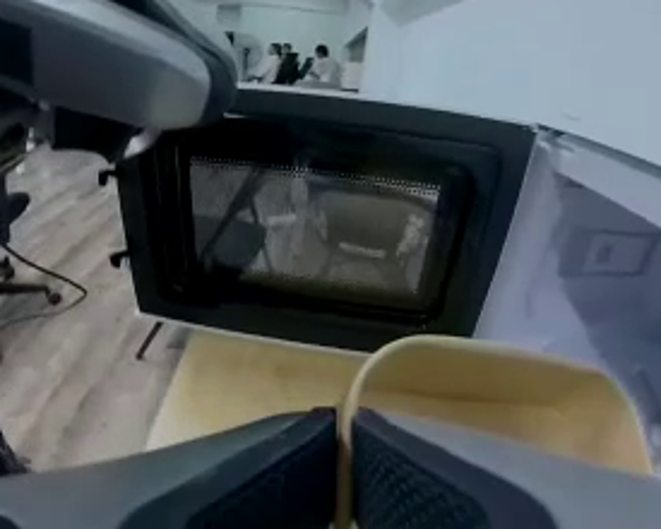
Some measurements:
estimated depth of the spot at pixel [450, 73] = 1368 millimeters
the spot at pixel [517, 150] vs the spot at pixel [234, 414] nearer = the spot at pixel [517, 150]
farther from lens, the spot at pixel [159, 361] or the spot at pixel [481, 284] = the spot at pixel [159, 361]
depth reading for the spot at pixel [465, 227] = 293 millimeters
